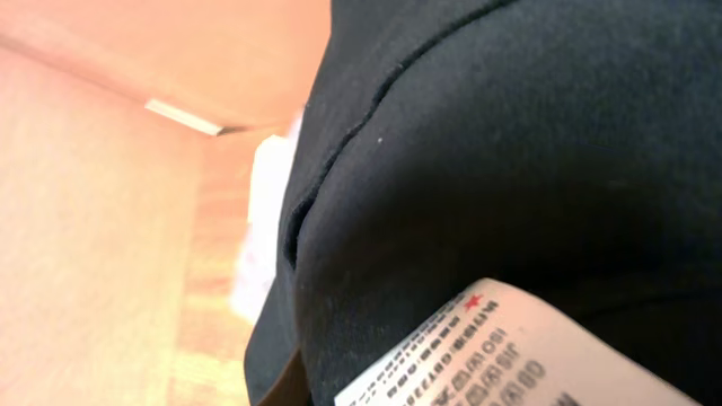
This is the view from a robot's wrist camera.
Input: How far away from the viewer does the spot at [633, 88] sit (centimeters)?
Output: 6.9 centimetres
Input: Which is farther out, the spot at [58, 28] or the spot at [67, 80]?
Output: the spot at [67, 80]
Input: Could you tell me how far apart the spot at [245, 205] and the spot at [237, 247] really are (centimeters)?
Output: 6.9 centimetres
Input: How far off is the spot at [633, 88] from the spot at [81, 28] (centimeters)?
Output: 50.1 centimetres
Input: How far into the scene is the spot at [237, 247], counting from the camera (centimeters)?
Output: 58.9 centimetres
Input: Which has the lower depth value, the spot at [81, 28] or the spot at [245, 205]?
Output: the spot at [81, 28]
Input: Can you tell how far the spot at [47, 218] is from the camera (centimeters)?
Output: 48.0 centimetres
